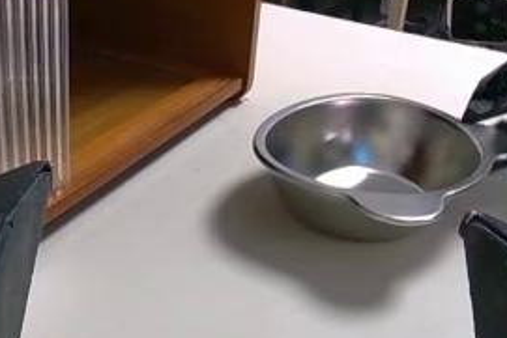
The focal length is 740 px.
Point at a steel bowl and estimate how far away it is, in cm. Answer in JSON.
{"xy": [367, 167], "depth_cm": 44.0}
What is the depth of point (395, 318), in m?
0.324
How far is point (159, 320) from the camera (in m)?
0.313
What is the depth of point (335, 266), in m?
0.356
